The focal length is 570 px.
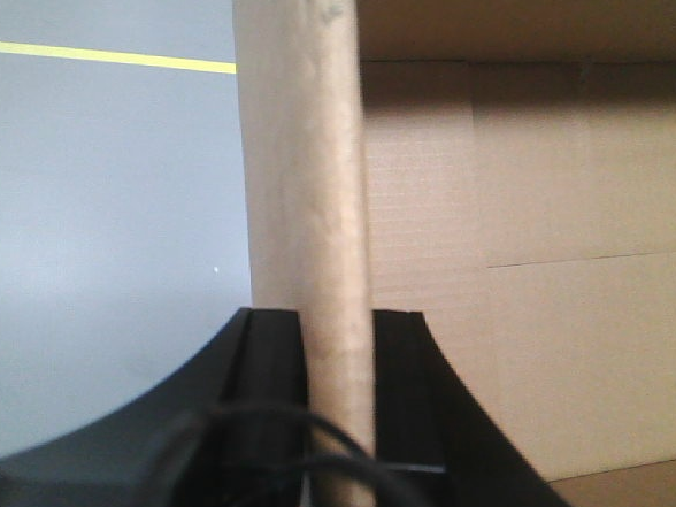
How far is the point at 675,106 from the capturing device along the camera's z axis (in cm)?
37.8

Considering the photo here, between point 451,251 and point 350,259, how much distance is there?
246 mm

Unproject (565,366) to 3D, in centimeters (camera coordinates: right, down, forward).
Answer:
(13.3, 6.6, 34.3)

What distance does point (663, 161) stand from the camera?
0.38 m

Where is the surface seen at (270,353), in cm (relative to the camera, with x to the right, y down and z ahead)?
(-1.1, 1.6, 9.4)

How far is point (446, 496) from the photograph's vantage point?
0.226 ft

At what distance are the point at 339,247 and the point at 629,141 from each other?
341 mm

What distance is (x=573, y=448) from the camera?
341 millimetres

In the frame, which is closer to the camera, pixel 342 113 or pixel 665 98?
pixel 342 113

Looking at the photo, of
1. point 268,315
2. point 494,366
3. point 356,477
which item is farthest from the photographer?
point 494,366

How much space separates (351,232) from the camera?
0.301 ft

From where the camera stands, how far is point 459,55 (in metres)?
0.33

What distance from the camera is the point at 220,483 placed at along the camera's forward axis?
0.244 feet

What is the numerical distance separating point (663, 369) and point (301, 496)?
1.121ft

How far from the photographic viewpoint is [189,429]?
6.9cm

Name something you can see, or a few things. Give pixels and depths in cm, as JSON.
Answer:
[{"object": "box", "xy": [539, 201], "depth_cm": 34.7}]

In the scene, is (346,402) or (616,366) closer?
(346,402)

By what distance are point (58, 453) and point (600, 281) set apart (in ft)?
1.14
